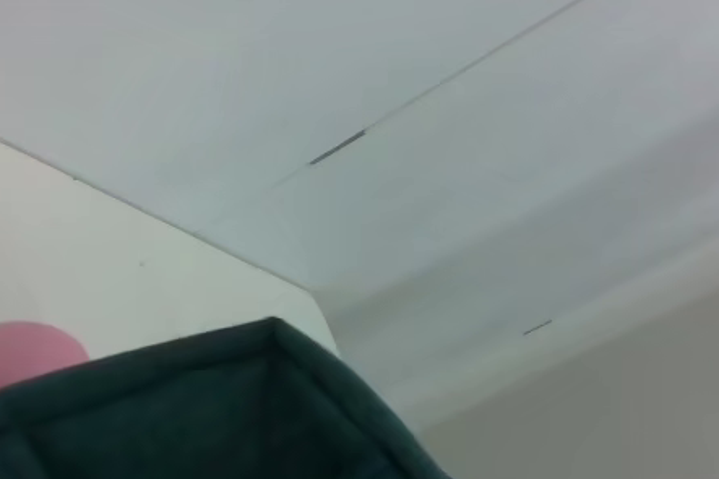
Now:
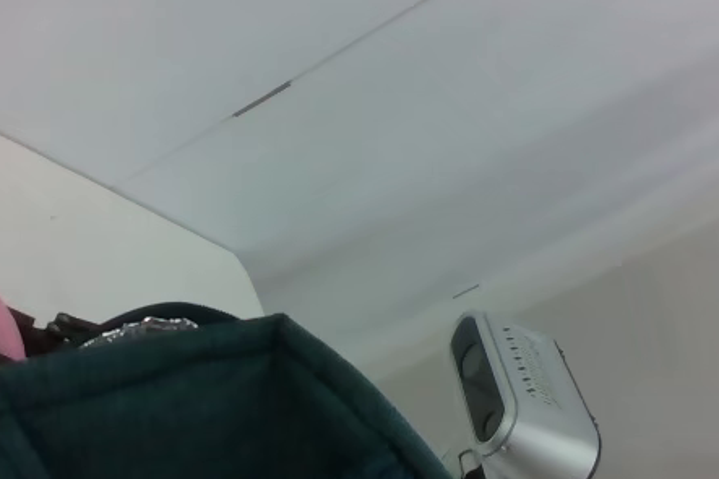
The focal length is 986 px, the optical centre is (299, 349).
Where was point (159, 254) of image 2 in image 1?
[238, 295]
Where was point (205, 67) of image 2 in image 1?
[284, 119]
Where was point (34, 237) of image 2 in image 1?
[123, 283]
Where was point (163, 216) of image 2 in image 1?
[241, 259]
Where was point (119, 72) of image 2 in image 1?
[204, 126]
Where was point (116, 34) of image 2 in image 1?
[202, 92]
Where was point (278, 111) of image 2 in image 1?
[353, 158]
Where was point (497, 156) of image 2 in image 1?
[569, 196]
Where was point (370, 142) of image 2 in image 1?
[443, 184]
